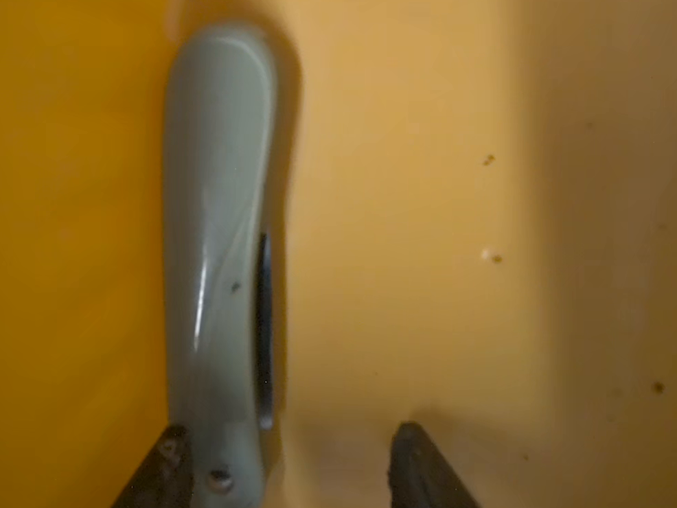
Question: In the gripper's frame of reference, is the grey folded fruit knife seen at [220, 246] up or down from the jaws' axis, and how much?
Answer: 1.5 inches up.

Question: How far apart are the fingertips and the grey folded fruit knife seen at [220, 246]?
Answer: 1.7 inches.

